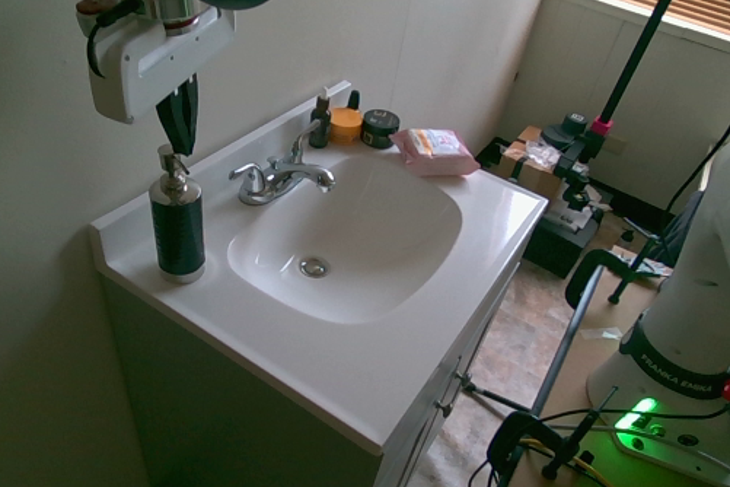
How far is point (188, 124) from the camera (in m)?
0.642
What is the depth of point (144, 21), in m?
0.519
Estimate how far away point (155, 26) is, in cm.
52.1
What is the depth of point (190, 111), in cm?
63.5
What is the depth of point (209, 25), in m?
0.599
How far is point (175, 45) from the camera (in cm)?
56.2
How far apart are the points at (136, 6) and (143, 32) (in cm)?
2.3
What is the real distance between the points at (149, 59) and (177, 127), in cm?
10.5
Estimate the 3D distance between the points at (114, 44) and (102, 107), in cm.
6.2
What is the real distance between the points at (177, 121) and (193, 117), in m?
0.029
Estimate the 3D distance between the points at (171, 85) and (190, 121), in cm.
7.1
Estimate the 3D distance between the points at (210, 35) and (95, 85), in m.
0.148
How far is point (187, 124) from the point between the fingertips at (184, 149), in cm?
4.1
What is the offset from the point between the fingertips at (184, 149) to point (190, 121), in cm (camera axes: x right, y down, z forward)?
1.5, -2.6, -2.9
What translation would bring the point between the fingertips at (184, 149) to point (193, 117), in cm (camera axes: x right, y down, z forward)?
1.8, -3.1, -2.7
